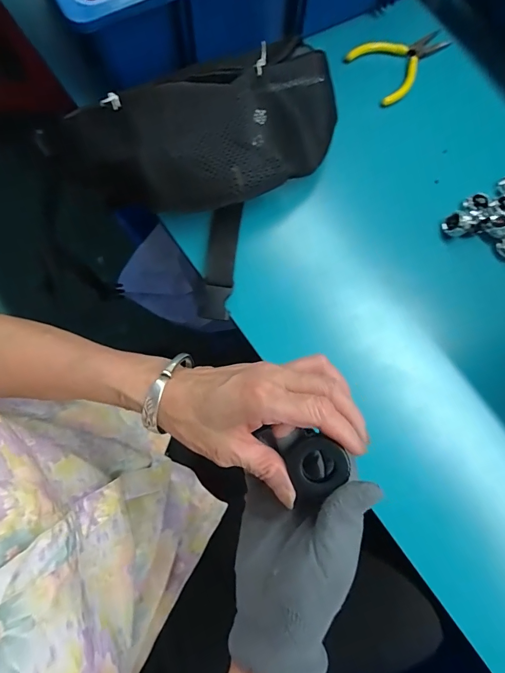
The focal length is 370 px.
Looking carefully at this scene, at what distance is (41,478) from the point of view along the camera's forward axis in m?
0.257

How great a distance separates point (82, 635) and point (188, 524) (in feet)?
0.661

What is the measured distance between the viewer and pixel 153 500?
383 millimetres

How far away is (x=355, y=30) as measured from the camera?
44.0 cm

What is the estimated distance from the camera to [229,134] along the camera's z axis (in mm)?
323

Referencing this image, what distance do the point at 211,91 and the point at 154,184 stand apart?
95mm

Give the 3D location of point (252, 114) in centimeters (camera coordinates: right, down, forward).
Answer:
(0.0, -19.9, 33.2)

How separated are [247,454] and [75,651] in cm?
15.5

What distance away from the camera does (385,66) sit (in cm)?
42.2

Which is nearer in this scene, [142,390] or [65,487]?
[142,390]

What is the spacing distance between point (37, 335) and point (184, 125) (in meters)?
0.208

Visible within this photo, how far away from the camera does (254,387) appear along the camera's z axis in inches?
8.77

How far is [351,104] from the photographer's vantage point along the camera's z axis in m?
0.417

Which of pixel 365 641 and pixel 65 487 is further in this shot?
pixel 365 641

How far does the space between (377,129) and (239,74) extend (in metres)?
0.172

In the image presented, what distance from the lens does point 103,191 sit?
0.365m

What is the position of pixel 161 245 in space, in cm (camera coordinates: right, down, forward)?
(-19.3, -19.4, 79.2)

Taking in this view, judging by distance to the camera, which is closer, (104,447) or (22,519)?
(22,519)

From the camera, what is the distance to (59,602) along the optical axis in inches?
8.92

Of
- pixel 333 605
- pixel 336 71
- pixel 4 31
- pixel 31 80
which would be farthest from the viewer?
pixel 31 80

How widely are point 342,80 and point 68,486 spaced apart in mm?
500

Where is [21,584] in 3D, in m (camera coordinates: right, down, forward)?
(-0.128, 0.138, 0.206)

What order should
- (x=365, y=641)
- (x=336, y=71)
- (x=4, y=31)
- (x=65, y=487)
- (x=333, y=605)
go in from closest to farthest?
(x=333, y=605) → (x=65, y=487) → (x=365, y=641) → (x=336, y=71) → (x=4, y=31)
